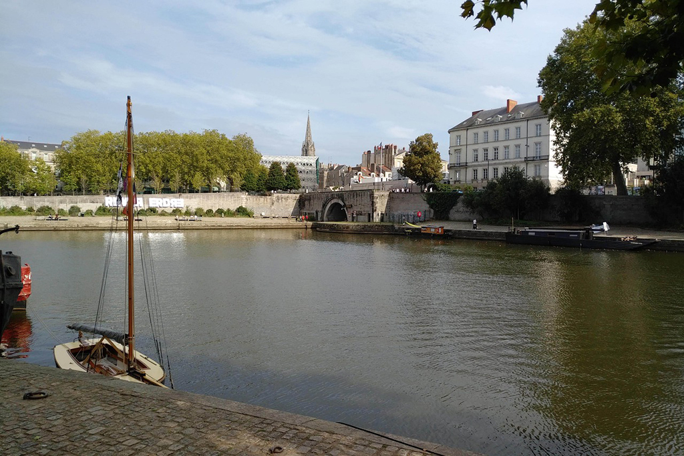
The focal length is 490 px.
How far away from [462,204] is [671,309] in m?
34.4

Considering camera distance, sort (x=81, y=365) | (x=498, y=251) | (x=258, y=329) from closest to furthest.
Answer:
(x=81, y=365)
(x=258, y=329)
(x=498, y=251)

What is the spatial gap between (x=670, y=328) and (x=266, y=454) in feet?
40.3

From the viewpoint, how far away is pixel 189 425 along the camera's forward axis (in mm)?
4887

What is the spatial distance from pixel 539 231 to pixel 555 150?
921cm

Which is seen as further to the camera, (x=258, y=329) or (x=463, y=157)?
(x=463, y=157)

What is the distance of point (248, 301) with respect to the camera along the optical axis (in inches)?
629

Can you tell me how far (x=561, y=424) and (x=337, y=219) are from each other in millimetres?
59385

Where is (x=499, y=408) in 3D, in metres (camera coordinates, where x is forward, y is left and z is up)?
(7.89, -2.55, -2.91)

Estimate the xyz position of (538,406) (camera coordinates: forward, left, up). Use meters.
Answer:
(7.97, -3.20, -2.92)

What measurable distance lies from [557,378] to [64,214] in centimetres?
5826

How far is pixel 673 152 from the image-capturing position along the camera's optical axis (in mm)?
34406

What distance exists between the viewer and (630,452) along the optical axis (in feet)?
21.4

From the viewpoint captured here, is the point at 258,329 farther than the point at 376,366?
Yes

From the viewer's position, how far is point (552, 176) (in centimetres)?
5128

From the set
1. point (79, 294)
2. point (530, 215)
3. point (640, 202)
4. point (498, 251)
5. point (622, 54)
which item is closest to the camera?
point (622, 54)

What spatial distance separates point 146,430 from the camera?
15.8 feet

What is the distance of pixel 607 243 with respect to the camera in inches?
1232

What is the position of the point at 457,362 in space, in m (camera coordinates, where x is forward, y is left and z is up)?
(10.08, -2.38, -2.77)

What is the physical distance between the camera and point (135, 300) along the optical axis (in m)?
15.5

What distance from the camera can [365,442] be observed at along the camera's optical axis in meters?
4.47

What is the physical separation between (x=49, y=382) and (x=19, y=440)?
1675mm

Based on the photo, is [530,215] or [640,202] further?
[530,215]
